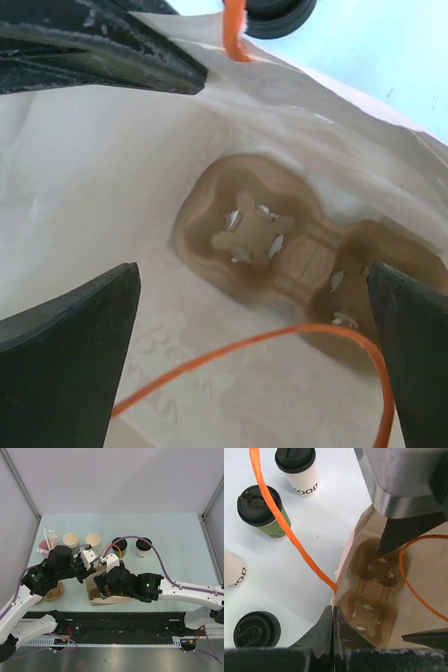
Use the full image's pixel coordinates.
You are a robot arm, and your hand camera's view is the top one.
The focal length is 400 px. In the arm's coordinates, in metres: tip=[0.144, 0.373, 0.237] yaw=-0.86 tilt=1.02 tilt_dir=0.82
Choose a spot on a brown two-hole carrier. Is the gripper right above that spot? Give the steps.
Brown two-hole carrier: pixel (305, 251)
Where the gripper would land: (295, 271)
Offset right in the picture ≈ 0.009 m
Offset up in the picture ≈ 0.018 m
Picture right, in the arm's axes = (cos(yaw), sin(yaw)) = (cos(-0.86), sin(-0.86)) = (0.652, -0.758)
Picture up, in the arm's axes = (-sin(yaw), cos(yaw)) = (0.758, 0.652)
Move = offset right × picture right + offset up × picture up = 0.009 × (0.652, -0.758) + 0.018 × (0.758, 0.652) = (0.020, 0.005) m
Target = tip + move = (0.144, 0.373) + (0.020, 0.005) = (0.164, 0.378) m
Length of the move = √(0.020² + 0.005²) = 0.021 m
Lined up (within 0.02 m)? 0.021 ≥ 0.02, so no
